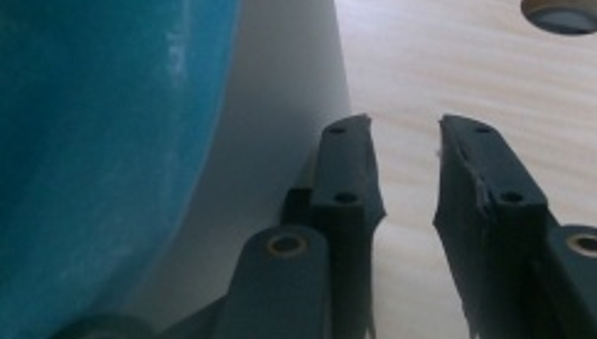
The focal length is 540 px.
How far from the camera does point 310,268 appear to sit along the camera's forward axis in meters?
0.067

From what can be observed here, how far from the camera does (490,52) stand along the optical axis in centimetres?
26.0

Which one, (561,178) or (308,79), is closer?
(308,79)

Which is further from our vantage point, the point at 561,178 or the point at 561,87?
the point at 561,87

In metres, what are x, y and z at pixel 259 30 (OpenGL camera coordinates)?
(-0.007, 0.025, -0.094)

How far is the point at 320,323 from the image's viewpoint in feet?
0.192

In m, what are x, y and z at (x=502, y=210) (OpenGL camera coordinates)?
(0.027, -0.005, -0.069)

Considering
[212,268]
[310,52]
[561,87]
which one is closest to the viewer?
[212,268]

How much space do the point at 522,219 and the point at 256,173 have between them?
5.2cm

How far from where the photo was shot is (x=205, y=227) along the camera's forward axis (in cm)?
9.2

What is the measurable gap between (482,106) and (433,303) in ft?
0.323

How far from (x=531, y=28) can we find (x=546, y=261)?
0.773 feet

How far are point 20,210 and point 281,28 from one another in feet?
0.185

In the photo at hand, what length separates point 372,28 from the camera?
29.1 cm

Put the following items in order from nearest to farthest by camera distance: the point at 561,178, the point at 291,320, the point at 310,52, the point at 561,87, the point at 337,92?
the point at 291,320 → the point at 310,52 → the point at 337,92 → the point at 561,178 → the point at 561,87

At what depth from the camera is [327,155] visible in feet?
0.310

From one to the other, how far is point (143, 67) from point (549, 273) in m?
0.057

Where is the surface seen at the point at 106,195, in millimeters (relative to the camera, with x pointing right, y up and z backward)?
(-24, -3, -70)

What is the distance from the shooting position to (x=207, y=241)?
0.093 meters

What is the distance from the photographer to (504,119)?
0.764 feet

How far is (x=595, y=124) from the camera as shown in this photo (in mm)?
220

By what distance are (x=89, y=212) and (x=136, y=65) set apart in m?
0.019
